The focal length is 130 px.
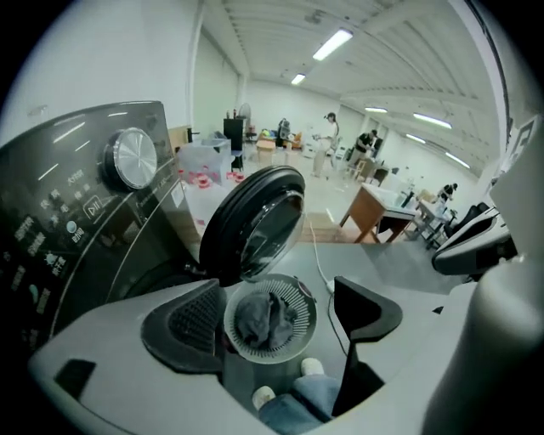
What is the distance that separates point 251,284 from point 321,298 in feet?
1.630

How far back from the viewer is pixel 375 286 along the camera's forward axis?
2.544 feet

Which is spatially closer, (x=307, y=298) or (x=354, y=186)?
(x=307, y=298)

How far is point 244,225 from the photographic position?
0.272 meters

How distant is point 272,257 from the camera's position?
481 mm

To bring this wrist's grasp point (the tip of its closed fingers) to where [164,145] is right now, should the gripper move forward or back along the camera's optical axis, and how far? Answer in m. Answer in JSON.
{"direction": "forward", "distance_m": 0.034}

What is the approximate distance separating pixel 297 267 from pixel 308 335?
0.494 m

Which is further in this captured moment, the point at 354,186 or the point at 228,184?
the point at 354,186

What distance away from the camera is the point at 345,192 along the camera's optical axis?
272.9 centimetres

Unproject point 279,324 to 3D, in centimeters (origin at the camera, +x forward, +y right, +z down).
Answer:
(43.5, 1.7, 44.3)

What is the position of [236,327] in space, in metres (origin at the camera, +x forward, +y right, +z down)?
(0.424, -0.158, 0.459)

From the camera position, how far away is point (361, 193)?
3.685 ft

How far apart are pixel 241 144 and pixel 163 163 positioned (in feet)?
9.140

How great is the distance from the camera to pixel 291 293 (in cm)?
57.1

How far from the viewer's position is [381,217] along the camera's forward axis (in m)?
0.903

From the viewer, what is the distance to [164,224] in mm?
165

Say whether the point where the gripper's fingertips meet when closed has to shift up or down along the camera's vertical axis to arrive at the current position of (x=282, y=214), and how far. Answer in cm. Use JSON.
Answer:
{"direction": "up", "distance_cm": 6.1}

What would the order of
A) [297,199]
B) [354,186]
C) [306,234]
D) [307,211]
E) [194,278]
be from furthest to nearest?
[354,186], [307,211], [306,234], [297,199], [194,278]

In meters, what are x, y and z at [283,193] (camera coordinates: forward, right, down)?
(0.332, 0.022, -0.063)

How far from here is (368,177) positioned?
11.331 ft

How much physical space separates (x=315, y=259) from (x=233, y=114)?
316.5 cm

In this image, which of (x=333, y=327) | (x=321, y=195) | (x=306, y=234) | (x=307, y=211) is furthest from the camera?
(x=321, y=195)

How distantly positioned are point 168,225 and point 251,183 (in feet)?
0.569

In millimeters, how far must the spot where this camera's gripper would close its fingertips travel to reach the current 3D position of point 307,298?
492

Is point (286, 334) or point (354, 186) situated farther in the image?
point (354, 186)

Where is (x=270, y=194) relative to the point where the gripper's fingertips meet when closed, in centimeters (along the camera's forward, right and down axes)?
(18.7, -1.8, -10.5)

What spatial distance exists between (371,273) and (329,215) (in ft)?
3.632
